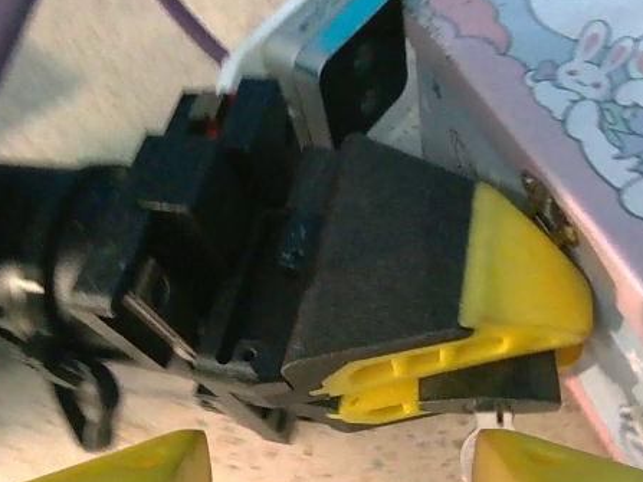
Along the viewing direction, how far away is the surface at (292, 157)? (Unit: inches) 5.8
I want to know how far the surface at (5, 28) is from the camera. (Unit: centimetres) 10.5
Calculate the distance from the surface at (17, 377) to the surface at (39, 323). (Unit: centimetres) 9.4
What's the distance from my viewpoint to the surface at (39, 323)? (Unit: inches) 5.6
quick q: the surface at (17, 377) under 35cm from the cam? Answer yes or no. yes
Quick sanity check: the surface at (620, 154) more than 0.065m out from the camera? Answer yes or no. yes
